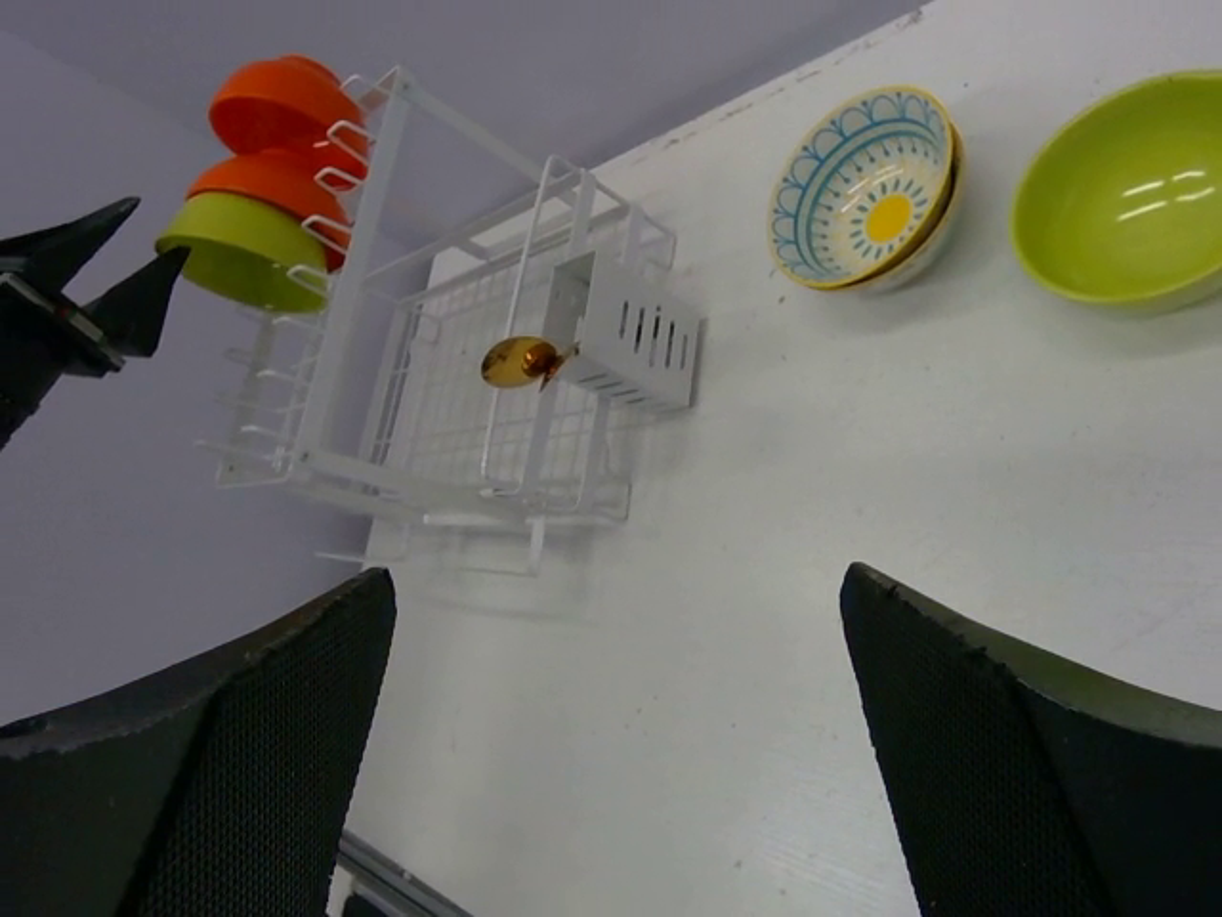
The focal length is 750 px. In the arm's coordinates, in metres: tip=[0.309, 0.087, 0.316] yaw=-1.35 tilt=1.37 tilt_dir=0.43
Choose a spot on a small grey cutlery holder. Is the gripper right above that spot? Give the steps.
Small grey cutlery holder: at (638, 344)
Where the gripper would land: (1091, 694)
Gap right in the image ≈ -0.216 m
Gap up in the image ≈ 0.253 m
Image right, in the arm's axes = (cos(yaw), sin(yaw)) = (cos(-1.35), sin(-1.35)) = (0.219, -0.976)
Image up, in the arm's axes = (-sin(yaw), cos(yaw)) = (0.976, 0.219)
Move = gap right × image right + gap up × image up = -0.216 × (0.219, -0.976) + 0.253 × (0.976, 0.219) = (0.200, 0.266) m
New position = tip + move = (0.309, 0.087) + (0.200, 0.266) = (0.509, 0.353) m
Distance to move = √(0.200² + 0.266²) = 0.333 m
Lined up (within 0.02 m)? 0.333 ≥ 0.02, so no
